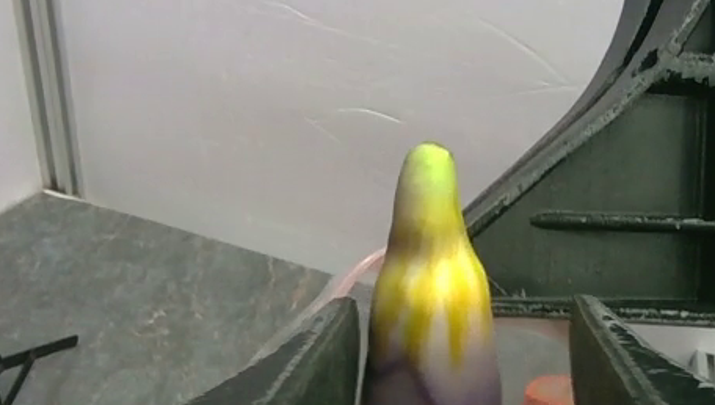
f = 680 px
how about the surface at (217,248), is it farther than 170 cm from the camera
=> no
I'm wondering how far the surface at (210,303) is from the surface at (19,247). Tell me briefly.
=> My estimate is 20.1 cm.
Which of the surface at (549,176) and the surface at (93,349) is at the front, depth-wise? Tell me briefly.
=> That's the surface at (549,176).
